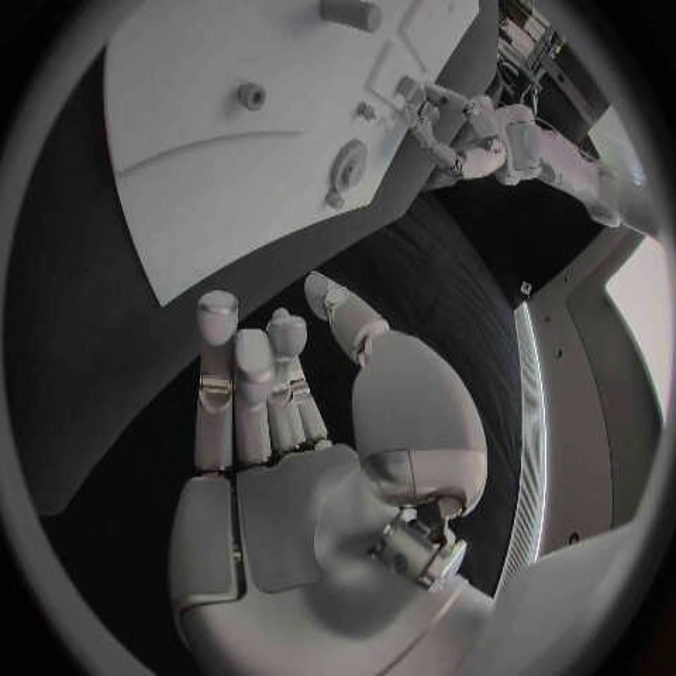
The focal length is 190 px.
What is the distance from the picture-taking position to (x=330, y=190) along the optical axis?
22.3cm

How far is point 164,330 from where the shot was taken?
15.7 cm

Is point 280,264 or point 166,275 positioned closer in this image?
point 166,275

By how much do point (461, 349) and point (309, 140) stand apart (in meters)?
1.477

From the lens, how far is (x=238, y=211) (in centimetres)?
14.3

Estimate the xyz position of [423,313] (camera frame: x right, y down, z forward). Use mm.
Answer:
(653, -145, 1284)

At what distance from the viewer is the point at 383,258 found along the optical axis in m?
1.392

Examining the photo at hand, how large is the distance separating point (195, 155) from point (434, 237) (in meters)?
1.905

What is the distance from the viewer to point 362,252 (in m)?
1.394

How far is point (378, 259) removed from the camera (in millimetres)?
1384

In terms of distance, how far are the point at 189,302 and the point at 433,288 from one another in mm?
1538

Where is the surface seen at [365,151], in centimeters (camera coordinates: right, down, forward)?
(4.1, -19.1, 19.6)

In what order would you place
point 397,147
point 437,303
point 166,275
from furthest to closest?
point 437,303 → point 397,147 → point 166,275

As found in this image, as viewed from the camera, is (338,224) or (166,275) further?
(338,224)

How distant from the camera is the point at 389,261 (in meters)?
1.388

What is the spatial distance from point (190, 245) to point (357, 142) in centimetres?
20.2

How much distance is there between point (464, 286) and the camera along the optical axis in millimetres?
1393

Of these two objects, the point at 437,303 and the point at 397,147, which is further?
the point at 437,303

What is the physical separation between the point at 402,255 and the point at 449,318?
0.549 m

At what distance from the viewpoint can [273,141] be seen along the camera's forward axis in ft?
0.385

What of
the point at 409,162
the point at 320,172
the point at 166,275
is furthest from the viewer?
the point at 409,162

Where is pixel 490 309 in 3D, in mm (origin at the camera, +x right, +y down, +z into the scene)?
(1413, -209, 1350)

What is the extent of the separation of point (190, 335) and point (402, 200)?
611 mm
